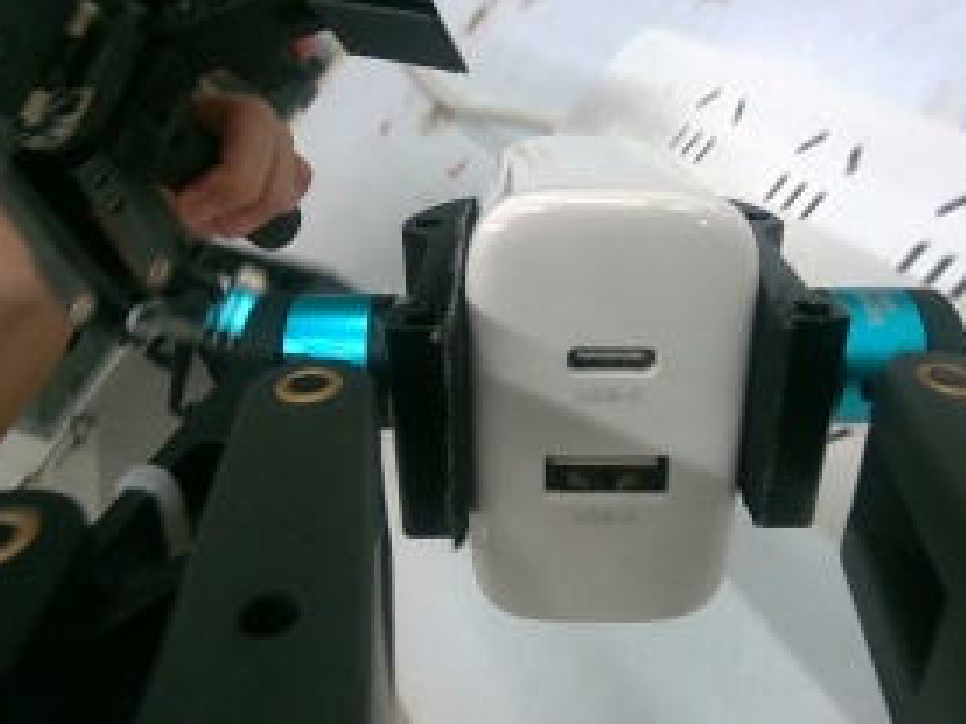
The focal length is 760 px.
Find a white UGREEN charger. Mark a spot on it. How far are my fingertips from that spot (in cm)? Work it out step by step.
Where the fingertips would meet: pixel (584, 347), depth ~ 11.2 cm
White UGREEN charger: pixel (610, 288), depth ~ 8.8 cm
Ahead = object depth - fingertip depth = 8.8 - 11.2 = -2.4 cm
Right of the fingertips ~ 0.1 cm
Down from the fingertips ~ -0.8 cm
Distance = sqrt(ahead**2 + right**2 + down**2) = sqrt((-2.4)**2 + 0.1**2 + (-0.8)**2) = 2.5 cm
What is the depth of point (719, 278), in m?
0.087
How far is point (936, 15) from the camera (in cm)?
22.0
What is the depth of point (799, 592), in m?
0.170
